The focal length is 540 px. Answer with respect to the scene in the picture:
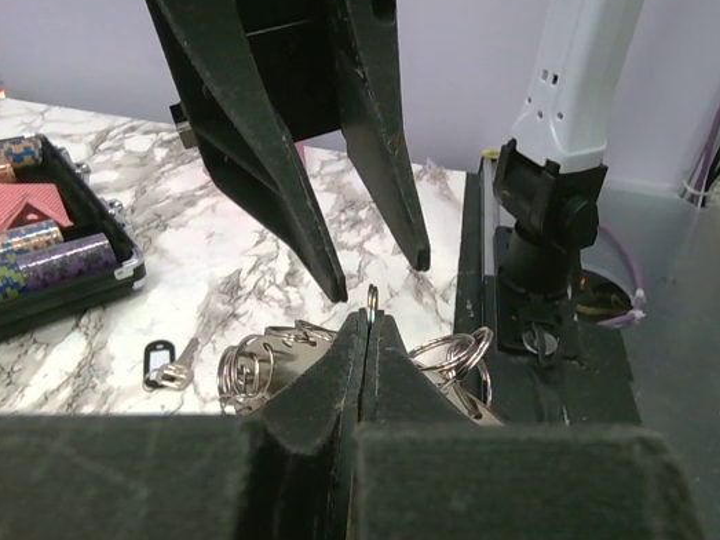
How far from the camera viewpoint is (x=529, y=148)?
426mm

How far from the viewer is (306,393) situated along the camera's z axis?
9.2 cm

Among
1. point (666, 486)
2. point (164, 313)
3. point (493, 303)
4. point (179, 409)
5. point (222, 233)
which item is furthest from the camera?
point (222, 233)

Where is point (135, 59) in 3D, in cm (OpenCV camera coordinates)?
(-32.1, -30.1, 78.4)

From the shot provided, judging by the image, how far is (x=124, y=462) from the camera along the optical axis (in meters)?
0.033

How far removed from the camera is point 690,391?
16.88 inches

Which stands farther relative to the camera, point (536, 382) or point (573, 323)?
point (573, 323)

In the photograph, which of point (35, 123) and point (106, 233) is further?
point (35, 123)

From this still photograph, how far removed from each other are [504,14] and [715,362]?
470 mm

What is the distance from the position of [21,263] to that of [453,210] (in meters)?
0.438

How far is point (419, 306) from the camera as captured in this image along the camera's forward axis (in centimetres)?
49.7

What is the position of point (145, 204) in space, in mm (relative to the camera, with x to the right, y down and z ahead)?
(-234, -72, 602)

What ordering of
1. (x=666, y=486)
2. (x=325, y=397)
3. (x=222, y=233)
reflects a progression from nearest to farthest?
(x=666, y=486), (x=325, y=397), (x=222, y=233)

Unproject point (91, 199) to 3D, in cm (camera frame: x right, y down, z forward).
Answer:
(-25.4, -6.7, 52.4)

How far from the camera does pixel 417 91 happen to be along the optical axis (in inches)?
29.02

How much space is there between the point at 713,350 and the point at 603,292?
0.111 m

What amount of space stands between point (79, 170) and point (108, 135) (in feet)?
0.592

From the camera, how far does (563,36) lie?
14.52 inches

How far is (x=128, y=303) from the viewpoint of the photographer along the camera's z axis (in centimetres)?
47.2

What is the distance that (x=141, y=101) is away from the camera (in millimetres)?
820

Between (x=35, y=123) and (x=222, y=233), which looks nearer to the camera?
(x=222, y=233)

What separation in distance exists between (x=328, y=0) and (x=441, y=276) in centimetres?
38.9

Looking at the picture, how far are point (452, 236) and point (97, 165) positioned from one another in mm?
432
